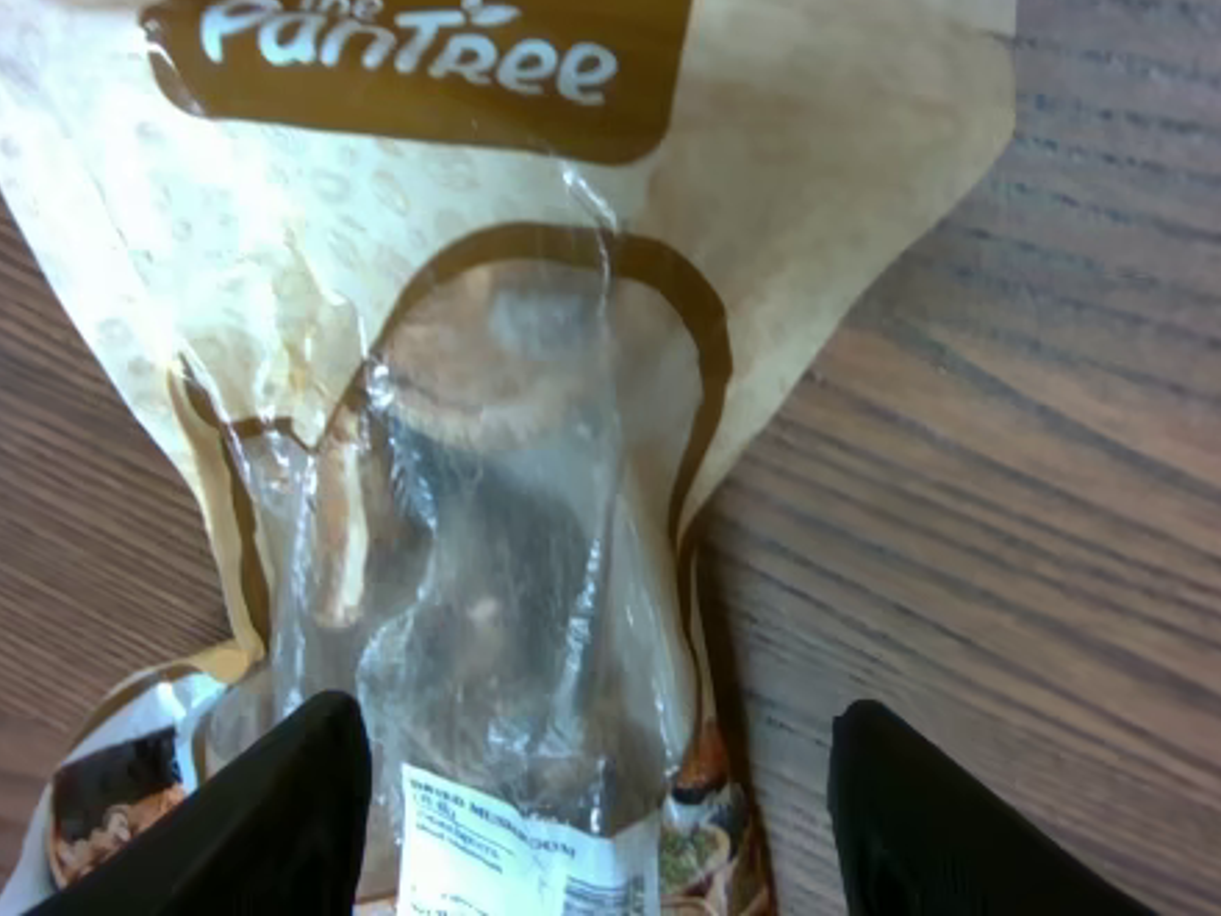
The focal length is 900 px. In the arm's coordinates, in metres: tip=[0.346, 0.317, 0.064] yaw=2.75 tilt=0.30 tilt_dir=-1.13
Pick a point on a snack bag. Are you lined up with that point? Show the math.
Snack bag: pixel (470, 181)
Going straight down, the gripper lands at: (678, 568)
Error right in the picture ≈ -0.026 m
Error up in the picture ≈ 0.058 m
Picture right, in the arm's axes = (cos(yaw), sin(yaw)) = (cos(2.75), sin(2.75)) = (-0.924, 0.382)
Picture up, in the arm's axes = (-sin(yaw), cos(yaw)) = (-0.382, -0.924)
Move = error right · picture right + error up · picture up = -0.026 · (-0.924, 0.382) + 0.058 · (-0.382, -0.924) = (0.002, -0.064) m
Goal = tip + move = (0.346, 0.317) + (0.002, -0.064) = (0.348, 0.253) m
Length of the move = √(0.002² + (-0.064)²) = 0.064 m
Lined up (within 0.02 m)? 0.064 ≥ 0.02, so no
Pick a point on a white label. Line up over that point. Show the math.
White label: pixel (495, 861)
Going straight down, the gripper lands at: (678, 568)
Error right in the picture ≈ -0.028 m
Error up in the picture ≈ -0.050 m
Picture right, in the arm's axes = (cos(yaw), sin(yaw)) = (cos(2.75), sin(2.75)) = (-0.924, 0.382)
Picture up, in the arm's axes = (-sin(yaw), cos(yaw)) = (-0.382, -0.924)
Move = error right · picture right + error up · picture up = -0.028 · (-0.924, 0.382) + (-0.050) · (-0.382, -0.924) = (0.045, 0.036) m
Goal = tip + move = (0.346, 0.317) + (0.045, 0.036) = (0.391, 0.353) m
Length of the move = √(0.045² + 0.036²) = 0.058 m
Lined up before moving (within 0.02 m)? 0.058 ≥ 0.02, so no
